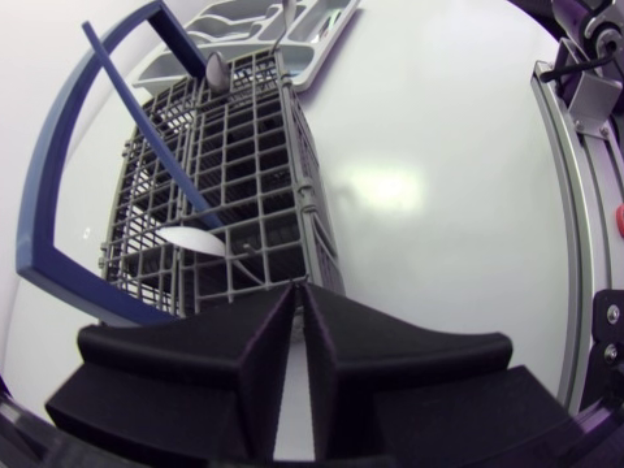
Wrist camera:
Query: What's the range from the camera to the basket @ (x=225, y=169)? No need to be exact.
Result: Approximately 6 inches
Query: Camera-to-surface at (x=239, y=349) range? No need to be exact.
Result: Approximately 2 inches
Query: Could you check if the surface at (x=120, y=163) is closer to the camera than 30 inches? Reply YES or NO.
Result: YES
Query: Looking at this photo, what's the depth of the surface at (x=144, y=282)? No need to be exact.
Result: Approximately 6 inches
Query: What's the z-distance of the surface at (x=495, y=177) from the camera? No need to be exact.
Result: Approximately 9 inches
